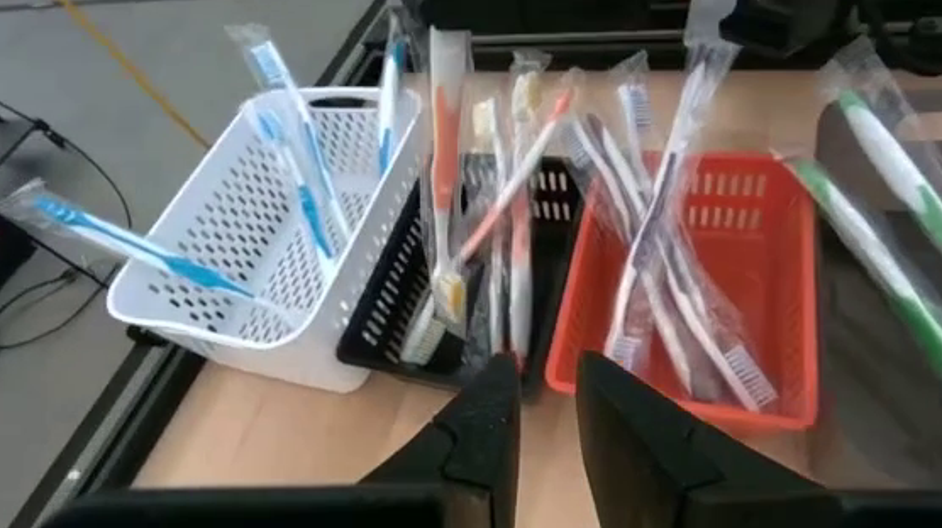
Question: would 9 cm of forward travel leave the gripper short of the orange basket at <744, 219>
(Y/N)
Answer: Y

Question: From the jaws, how far left or right is the orange basket at <744, 219>?
Answer: 13.7 cm to the right

Question: can u tell if the black basket at <388, 295> is left or right of gripper
Answer: Left

Question: By how much should the gripper move forward to bring its tips level with the black basket at <388, 295>?
Answer: 20.3 cm

